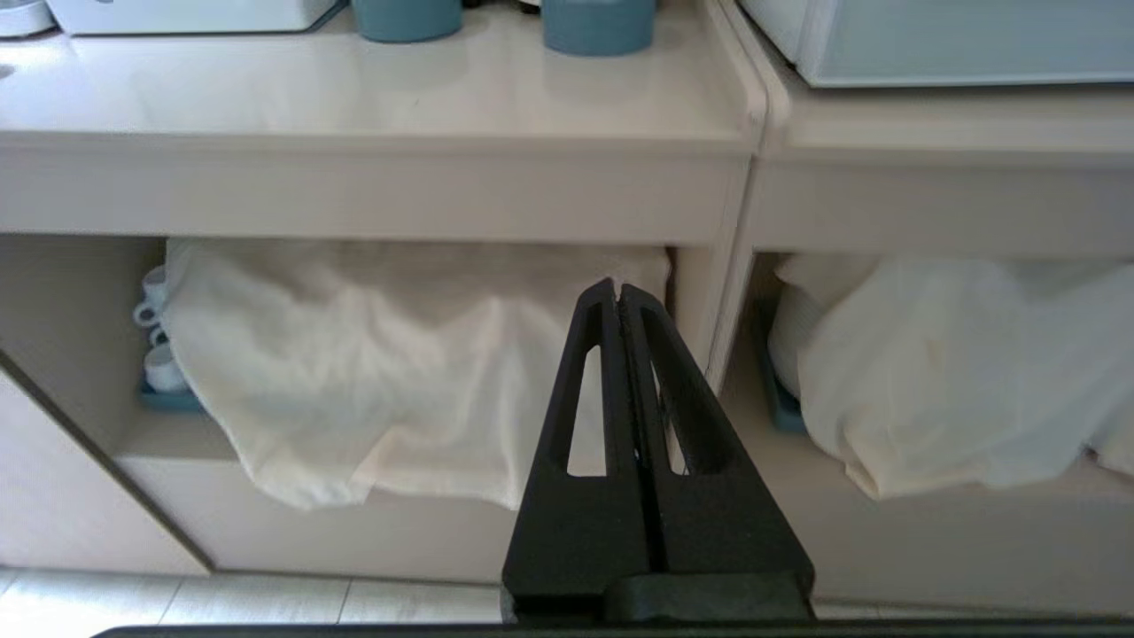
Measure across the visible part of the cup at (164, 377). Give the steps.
Actual size ≈ 7.1 cm
Edge pixels: (151, 350), (172, 393)
Size in pixels = √((172 - 151)² + (393 - 350)²) = 48 px
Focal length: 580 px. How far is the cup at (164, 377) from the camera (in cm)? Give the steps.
Depth = focal length × actual size / size in pixels = 580 × 7.1 / 48 = 85.8 cm
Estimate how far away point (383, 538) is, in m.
0.940
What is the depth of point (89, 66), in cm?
58.4
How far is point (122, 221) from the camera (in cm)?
53.2
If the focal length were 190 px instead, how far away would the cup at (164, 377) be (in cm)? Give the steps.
Depth = focal length × actual size / size in pixels = 190 × 7.1 / 48 = 28.1 cm
